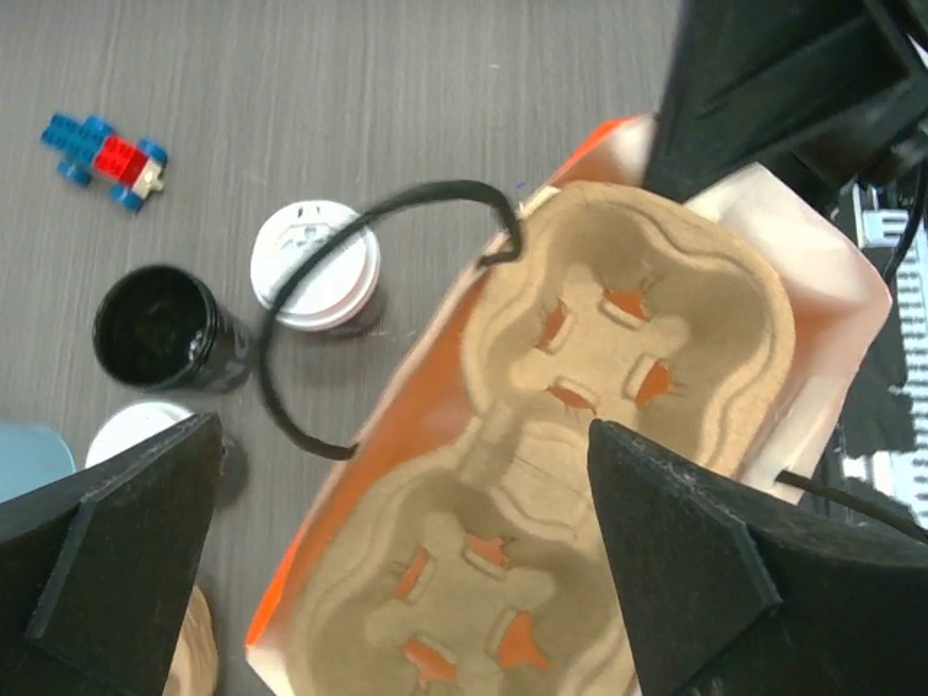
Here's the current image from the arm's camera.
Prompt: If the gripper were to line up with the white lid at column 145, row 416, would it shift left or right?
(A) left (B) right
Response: (A)

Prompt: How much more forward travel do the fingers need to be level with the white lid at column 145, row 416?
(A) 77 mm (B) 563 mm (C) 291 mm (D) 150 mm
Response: (D)

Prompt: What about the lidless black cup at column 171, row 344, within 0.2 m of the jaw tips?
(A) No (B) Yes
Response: (A)

